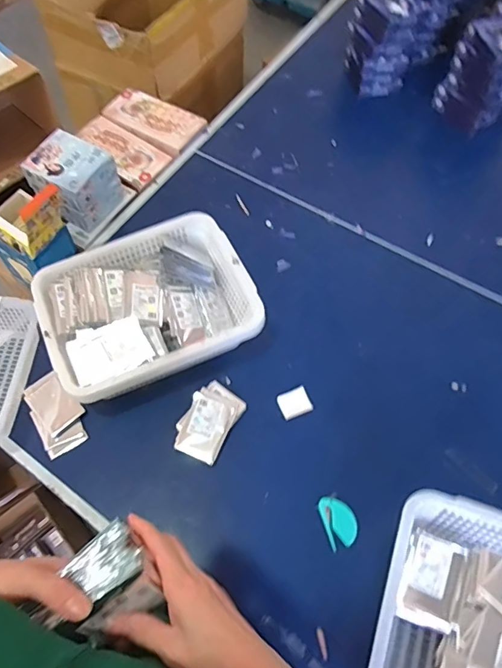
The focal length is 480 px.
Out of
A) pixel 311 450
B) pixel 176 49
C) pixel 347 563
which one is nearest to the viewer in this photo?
pixel 347 563

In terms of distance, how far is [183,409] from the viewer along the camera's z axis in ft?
2.699

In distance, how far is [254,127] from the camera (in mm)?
1191

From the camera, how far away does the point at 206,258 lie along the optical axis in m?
0.915

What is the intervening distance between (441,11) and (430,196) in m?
0.476

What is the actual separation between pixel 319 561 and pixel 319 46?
48.56 inches

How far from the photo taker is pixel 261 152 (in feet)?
3.773

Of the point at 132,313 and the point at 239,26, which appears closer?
the point at 132,313

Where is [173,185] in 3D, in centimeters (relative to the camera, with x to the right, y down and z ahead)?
(-18.5, -34.3, 110.2)

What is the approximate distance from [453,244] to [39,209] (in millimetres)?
814

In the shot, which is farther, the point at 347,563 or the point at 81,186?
the point at 81,186

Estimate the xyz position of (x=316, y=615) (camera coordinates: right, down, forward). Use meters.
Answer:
(0.092, 0.409, 0.696)

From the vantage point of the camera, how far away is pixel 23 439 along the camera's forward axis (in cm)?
80.6

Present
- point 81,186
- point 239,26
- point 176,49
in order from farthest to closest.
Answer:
point 239,26 > point 176,49 > point 81,186

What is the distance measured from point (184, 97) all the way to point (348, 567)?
4.924ft

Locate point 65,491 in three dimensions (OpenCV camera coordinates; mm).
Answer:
(-322, 271, 787)

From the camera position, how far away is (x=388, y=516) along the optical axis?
0.778 meters

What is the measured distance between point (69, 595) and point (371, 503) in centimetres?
55.9

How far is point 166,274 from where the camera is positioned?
84.7 centimetres

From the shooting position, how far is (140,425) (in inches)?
32.10

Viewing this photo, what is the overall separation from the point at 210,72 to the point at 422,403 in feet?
4.287

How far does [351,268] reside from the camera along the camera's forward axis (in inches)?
39.04
